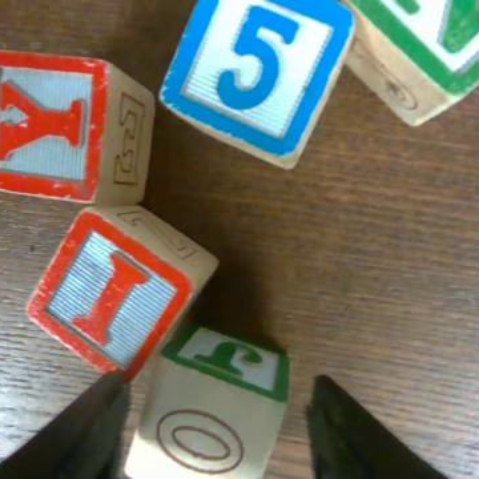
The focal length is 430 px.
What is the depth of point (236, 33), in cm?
8.5
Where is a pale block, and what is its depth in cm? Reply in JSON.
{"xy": [214, 405], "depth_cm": 9.4}
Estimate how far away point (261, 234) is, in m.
0.118
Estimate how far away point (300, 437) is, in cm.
12.2
